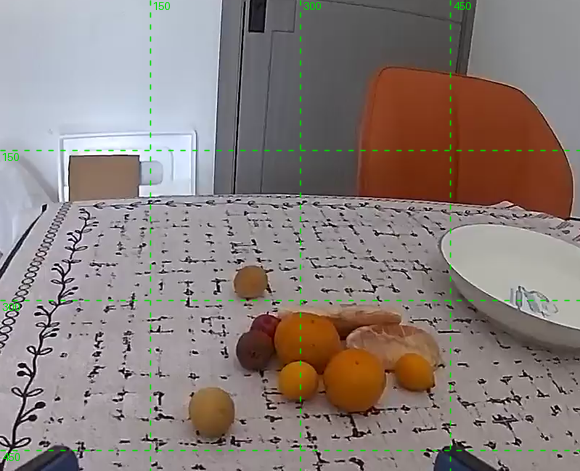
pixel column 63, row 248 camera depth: 48.5 cm.
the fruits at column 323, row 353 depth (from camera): 33.7 cm.
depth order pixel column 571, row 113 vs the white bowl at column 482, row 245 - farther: Pixel column 571, row 113.
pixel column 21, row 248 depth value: 48.3 cm.
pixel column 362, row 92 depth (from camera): 185.2 cm.
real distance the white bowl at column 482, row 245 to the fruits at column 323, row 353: 26.3 cm.
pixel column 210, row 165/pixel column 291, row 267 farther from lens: Pixel column 210, row 165.
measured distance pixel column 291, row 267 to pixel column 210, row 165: 142.7 cm.
